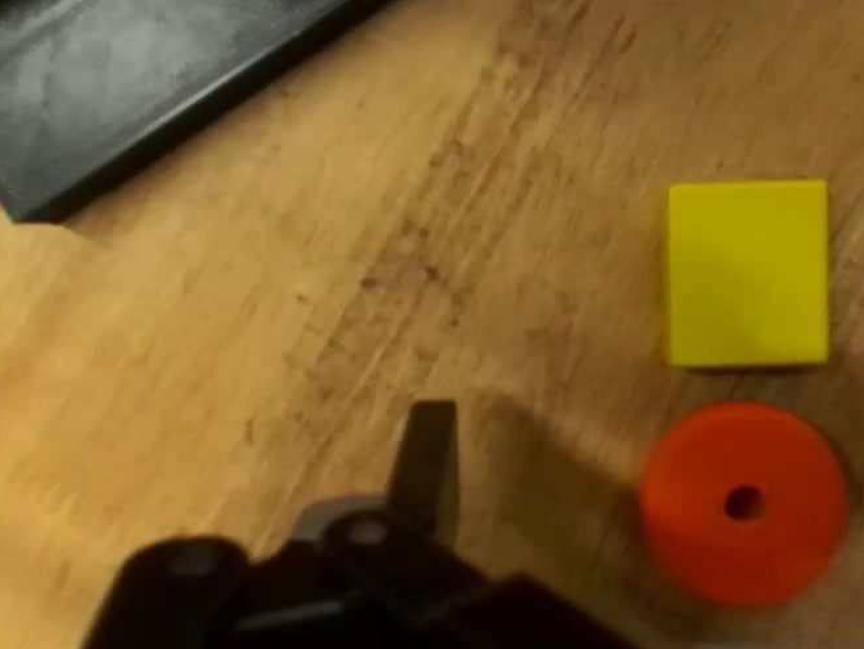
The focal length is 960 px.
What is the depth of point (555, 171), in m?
0.174
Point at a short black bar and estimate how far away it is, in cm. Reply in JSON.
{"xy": [217, 3], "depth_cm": 15.6}
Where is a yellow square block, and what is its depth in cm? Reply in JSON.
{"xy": [748, 274], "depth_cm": 16.6}
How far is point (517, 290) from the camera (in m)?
0.175
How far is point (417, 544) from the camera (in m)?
0.113
